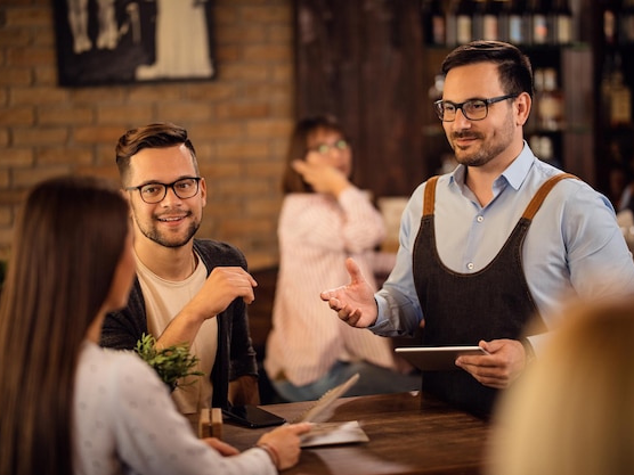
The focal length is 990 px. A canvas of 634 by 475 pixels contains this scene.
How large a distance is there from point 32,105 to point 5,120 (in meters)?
0.17

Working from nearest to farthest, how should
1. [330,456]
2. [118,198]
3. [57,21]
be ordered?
[118,198], [330,456], [57,21]

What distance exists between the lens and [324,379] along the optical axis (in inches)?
173

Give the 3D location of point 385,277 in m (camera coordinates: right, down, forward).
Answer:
(0.34, 0.19, 4.82)

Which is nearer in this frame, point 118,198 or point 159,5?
point 118,198

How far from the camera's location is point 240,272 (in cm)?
252

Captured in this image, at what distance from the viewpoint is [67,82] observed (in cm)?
541

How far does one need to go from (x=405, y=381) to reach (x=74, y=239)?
3199 millimetres

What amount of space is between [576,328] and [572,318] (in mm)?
20

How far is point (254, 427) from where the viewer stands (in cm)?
227

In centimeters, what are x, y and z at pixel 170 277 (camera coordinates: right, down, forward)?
(-39, 11, 265)

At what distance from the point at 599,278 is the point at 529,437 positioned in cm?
129

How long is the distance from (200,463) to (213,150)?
4.04 m

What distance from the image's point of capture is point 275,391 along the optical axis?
4777 mm

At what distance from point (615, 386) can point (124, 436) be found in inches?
32.8

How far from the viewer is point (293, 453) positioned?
1.97m

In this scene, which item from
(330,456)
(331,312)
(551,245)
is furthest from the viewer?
(331,312)

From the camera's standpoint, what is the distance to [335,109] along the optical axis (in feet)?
18.7

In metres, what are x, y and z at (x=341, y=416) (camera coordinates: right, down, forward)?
(0.06, 0.43, 2.37)

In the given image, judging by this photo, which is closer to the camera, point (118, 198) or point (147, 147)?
point (118, 198)

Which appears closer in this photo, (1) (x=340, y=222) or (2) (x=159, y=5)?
(1) (x=340, y=222)

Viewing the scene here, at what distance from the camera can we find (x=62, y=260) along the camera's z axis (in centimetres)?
163

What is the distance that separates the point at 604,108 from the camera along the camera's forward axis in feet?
21.2
